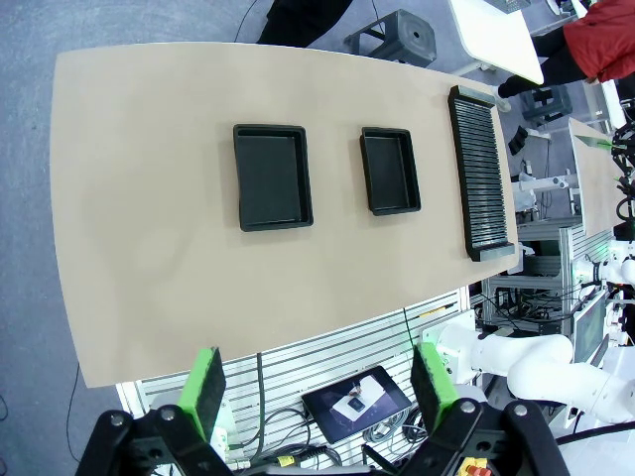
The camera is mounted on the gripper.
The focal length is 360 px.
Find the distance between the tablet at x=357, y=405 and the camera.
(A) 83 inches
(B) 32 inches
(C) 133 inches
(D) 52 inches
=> (B)
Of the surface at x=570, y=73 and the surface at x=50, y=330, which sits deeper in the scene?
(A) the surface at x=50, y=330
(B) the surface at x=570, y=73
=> (B)
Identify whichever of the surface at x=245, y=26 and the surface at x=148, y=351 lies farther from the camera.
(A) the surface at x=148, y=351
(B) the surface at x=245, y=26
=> (B)
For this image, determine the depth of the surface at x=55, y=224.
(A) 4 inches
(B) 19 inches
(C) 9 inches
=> (B)
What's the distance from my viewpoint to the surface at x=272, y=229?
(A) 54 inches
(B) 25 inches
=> (B)
